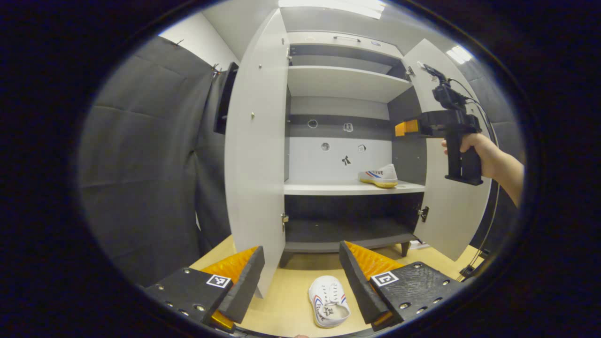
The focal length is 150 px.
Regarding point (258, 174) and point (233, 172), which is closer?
point (233, 172)

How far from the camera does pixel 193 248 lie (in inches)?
27.00

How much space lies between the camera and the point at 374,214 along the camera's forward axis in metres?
0.65

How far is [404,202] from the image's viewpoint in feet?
1.68

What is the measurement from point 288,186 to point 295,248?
0.23 m

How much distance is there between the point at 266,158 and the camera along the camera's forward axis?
288 mm

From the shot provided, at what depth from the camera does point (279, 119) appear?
37.8cm

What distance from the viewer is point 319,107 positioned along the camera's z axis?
2.086 feet

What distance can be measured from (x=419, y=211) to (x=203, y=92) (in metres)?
1.38

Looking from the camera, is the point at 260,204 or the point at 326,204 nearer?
the point at 260,204

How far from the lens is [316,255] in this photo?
1.705 ft

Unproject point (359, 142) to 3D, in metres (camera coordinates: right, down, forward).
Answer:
(0.279, -0.150, 0.644)

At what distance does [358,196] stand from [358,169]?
0.480 feet

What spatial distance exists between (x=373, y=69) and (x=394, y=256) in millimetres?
1001

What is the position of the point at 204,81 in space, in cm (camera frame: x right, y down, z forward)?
(-68.9, -73.8, 74.4)

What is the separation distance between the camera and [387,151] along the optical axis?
2.123 ft

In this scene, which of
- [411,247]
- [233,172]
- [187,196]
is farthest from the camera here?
[187,196]

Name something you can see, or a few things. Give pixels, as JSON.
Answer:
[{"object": "wooden floor", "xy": [281, 305]}]
